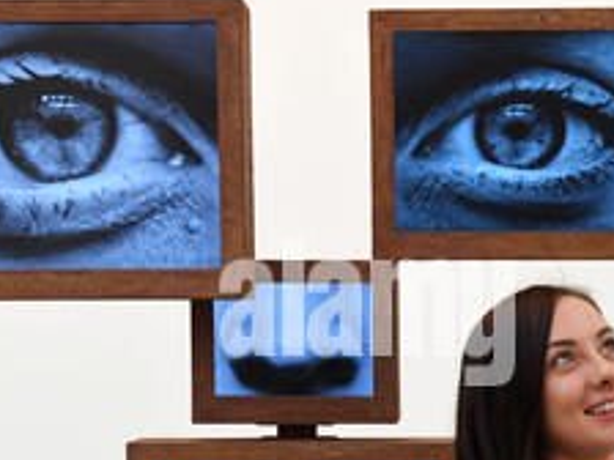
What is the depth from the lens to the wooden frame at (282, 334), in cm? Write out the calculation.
Opposite edges: (190, 344), (399, 344)
True size across the view ~ 27.5 cm
Size in pixels = 399 - 190 = 209 px
Focal length ~ 3290 px
Distance = focal length * true size / size in pixels = 3290 * 27.5 / 209 = 432.9 cm
